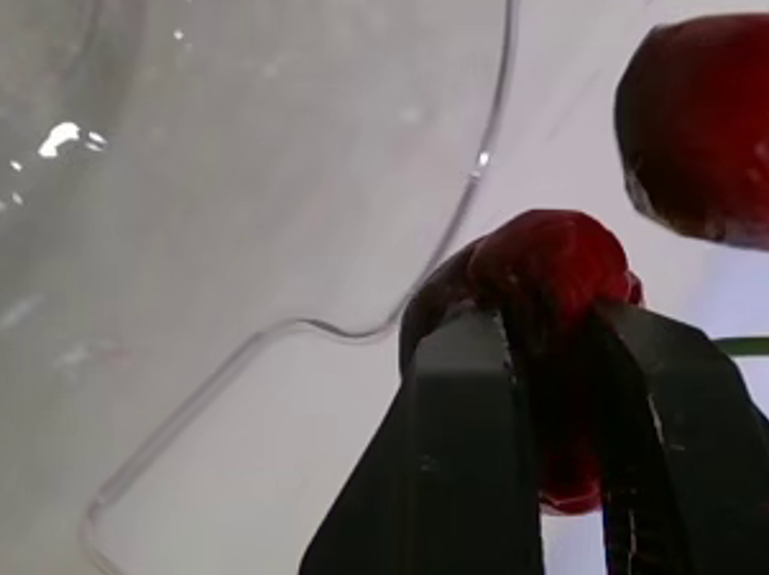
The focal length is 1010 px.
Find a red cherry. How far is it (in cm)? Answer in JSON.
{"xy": [752, 121], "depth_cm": 9.9}
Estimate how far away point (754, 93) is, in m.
0.10
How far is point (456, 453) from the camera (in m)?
0.07
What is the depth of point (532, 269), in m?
0.10
